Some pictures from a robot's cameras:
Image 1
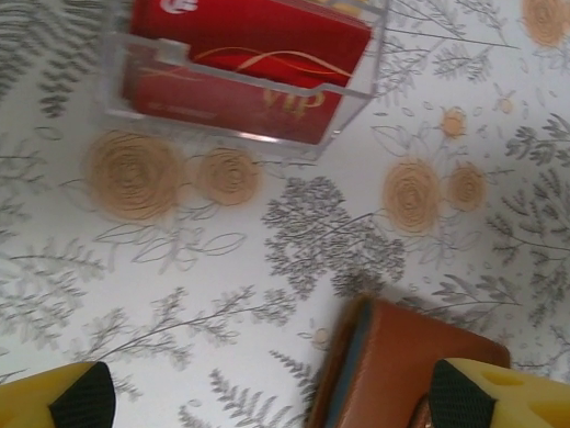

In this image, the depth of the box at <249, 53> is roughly 6.4 inches.
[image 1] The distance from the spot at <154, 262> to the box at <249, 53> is 3.6 inches.
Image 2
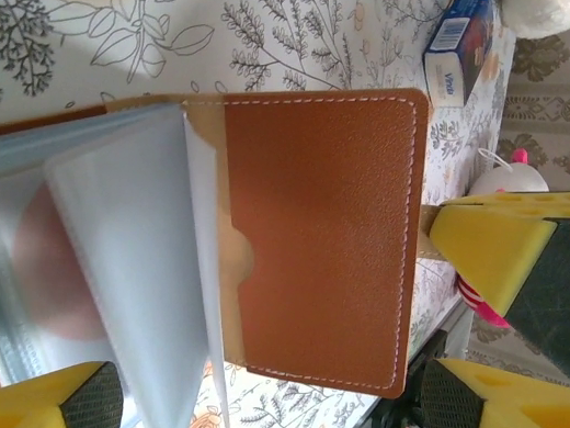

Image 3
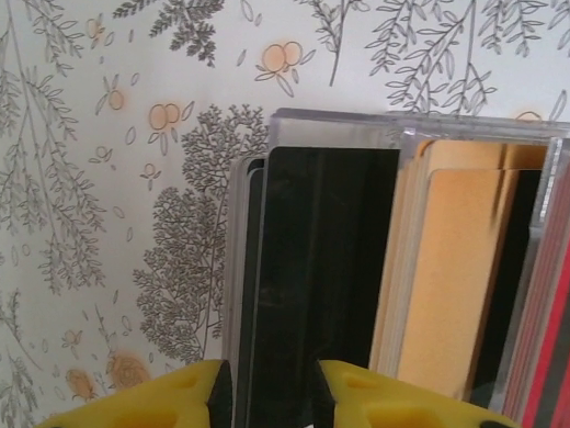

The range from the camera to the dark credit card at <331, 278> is 4.5 inches.
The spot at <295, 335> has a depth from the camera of 4.5 inches.
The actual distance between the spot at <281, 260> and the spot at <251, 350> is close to 1.0 inches.
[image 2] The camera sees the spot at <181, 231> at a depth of 5.6 inches.
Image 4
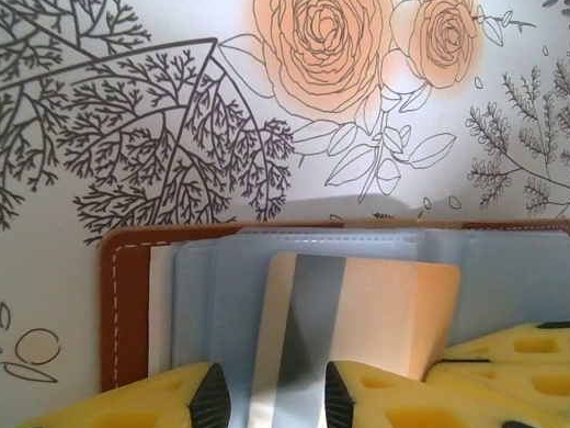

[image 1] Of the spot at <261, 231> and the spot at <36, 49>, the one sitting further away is the spot at <261, 231>.
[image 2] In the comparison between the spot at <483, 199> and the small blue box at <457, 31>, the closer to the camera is the spot at <483, 199>.
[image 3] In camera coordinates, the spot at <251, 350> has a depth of 4.2 inches.
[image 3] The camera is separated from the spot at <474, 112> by 6.0 inches.
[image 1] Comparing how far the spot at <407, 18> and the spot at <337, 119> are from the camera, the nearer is the spot at <337, 119>.
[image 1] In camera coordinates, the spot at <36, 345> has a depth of 6.2 inches.
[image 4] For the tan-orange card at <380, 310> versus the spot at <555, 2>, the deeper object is the spot at <555, 2>.
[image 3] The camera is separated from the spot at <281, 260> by 4.1 inches.
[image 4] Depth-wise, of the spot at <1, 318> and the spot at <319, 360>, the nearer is the spot at <1, 318>.
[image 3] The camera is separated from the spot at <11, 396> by 10.5 inches.
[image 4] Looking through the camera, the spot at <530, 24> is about 5.6 inches away.
